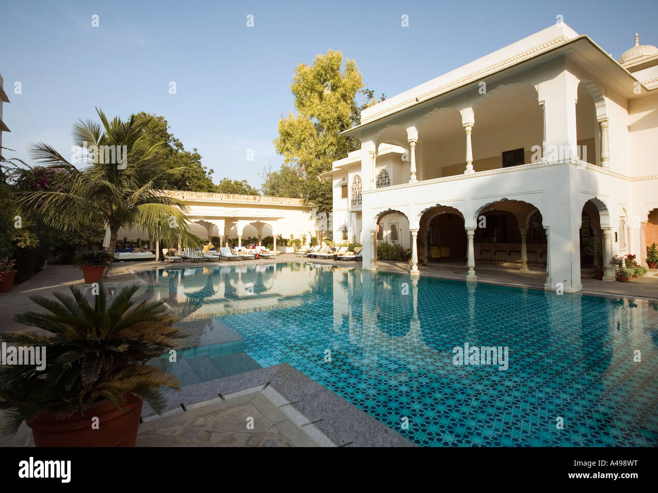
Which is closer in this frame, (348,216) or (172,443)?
(172,443)

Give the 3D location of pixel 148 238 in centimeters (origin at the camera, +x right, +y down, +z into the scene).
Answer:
(-1342, -59, 2541)

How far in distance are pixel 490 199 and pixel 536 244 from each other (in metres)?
6.73

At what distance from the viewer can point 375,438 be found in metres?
2.86

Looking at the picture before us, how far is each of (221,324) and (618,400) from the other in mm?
6403

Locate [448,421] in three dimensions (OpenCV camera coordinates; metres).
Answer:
(1.22, 1.78, 3.50)

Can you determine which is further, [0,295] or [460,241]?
[460,241]

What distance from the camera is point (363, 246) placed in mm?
17129

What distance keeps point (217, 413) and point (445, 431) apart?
2.18 metres

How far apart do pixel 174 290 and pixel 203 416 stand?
9.37m

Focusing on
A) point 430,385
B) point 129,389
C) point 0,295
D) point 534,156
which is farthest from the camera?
point 534,156

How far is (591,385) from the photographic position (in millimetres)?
4242

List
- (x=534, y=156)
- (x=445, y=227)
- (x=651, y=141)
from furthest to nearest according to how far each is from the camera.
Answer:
(x=445, y=227) > (x=534, y=156) > (x=651, y=141)

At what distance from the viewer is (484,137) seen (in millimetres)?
17534

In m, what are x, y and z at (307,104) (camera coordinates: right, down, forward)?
(-1.86, -12.14, 29.34)

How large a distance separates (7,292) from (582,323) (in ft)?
48.3

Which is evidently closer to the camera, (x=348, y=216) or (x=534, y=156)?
(x=534, y=156)

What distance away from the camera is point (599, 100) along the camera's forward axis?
456 inches

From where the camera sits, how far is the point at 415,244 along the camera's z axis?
1495cm

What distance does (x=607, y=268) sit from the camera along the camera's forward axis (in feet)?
39.4

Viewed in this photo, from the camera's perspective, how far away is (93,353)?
2381mm

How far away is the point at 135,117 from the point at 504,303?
12724mm

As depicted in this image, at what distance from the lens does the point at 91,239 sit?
685 inches
